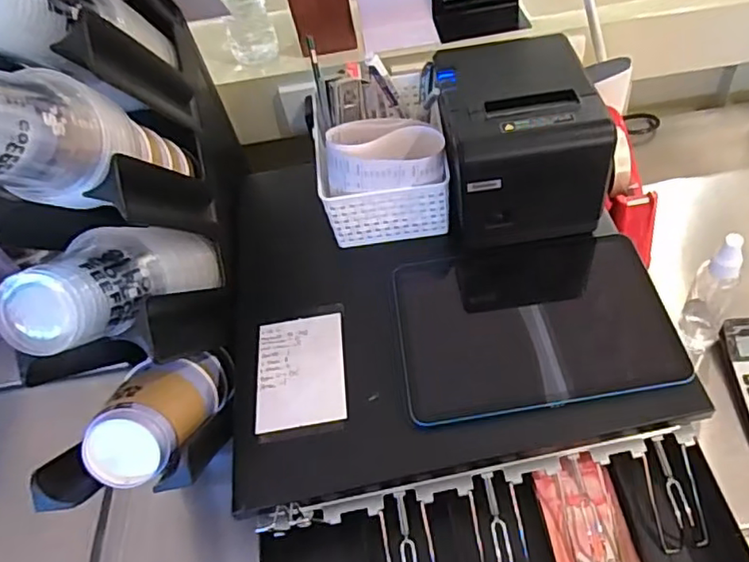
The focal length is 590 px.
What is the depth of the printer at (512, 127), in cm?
61.0
